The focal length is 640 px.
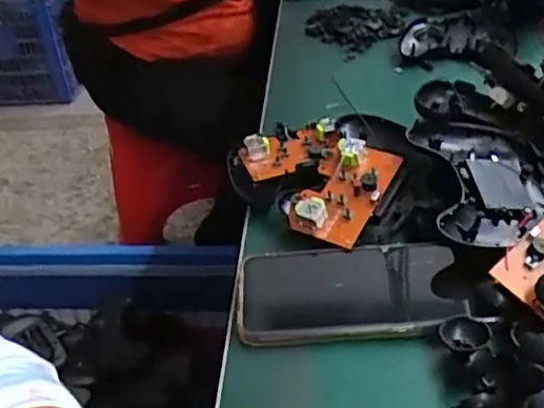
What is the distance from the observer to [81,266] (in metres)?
1.046

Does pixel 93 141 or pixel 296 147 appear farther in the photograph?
pixel 93 141

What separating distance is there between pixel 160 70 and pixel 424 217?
727 mm

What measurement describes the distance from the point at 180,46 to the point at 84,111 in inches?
70.32

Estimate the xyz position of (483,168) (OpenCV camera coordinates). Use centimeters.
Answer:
(15.6, -2.6, 47.6)

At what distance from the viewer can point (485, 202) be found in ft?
1.468

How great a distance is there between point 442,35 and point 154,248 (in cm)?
53.9

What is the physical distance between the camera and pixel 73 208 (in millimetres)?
2001

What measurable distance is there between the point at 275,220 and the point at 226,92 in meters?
0.674

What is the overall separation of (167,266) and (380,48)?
48.2cm

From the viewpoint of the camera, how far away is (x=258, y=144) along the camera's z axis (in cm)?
54.5

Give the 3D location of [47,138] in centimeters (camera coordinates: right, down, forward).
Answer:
(-84.6, -24.8, 237.6)

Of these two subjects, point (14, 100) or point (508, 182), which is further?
point (14, 100)

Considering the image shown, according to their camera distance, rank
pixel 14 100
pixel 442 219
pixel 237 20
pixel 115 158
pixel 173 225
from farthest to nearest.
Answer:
1. pixel 14 100
2. pixel 173 225
3. pixel 115 158
4. pixel 237 20
5. pixel 442 219

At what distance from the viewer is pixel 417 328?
0.390 m

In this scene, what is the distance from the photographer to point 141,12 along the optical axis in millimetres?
957

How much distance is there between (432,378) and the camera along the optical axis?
371mm

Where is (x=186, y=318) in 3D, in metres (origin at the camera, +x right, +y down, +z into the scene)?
(-0.145, 0.194, 1.080)

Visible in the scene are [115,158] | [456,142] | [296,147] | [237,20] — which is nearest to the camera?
[456,142]

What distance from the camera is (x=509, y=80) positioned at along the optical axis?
55.5 cm

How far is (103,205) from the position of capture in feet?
6.804

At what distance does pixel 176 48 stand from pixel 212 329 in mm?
474
